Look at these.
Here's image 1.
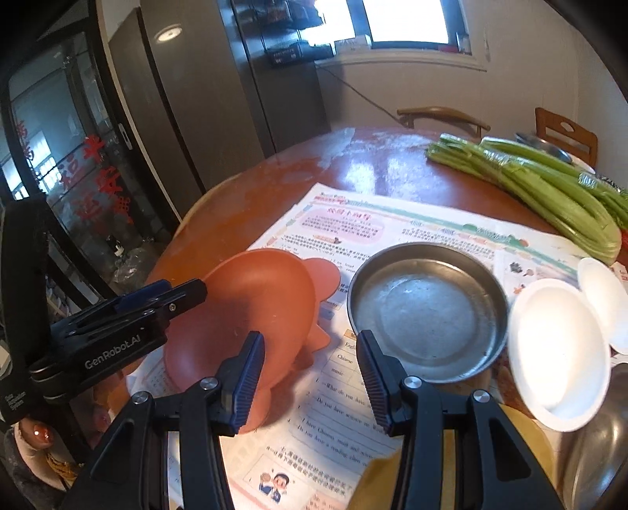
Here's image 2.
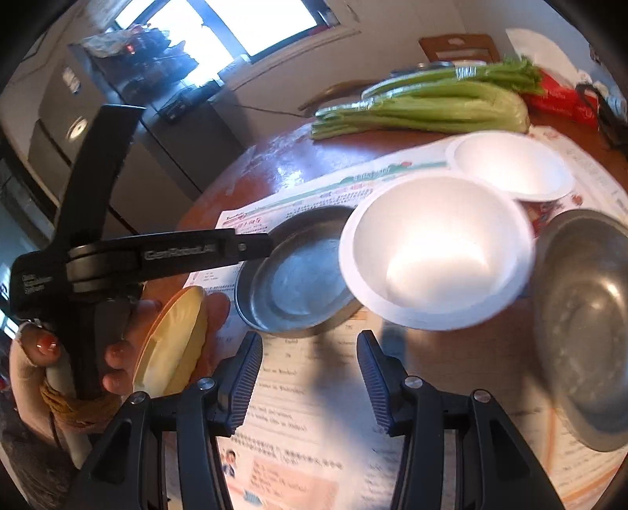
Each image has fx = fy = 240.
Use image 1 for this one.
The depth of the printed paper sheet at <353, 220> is 291mm.
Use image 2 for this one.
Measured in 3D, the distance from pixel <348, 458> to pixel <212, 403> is 94mm.
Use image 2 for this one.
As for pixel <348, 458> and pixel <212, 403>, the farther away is pixel <348, 458>.
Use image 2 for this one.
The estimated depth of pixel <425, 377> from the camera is 121mm.
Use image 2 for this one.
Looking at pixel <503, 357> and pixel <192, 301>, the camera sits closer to pixel <503, 357>.
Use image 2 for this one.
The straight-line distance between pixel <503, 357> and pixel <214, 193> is 613mm.
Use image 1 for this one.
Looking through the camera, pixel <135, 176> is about 1178mm away.
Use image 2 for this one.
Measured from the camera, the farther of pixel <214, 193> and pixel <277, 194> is pixel <214, 193>.
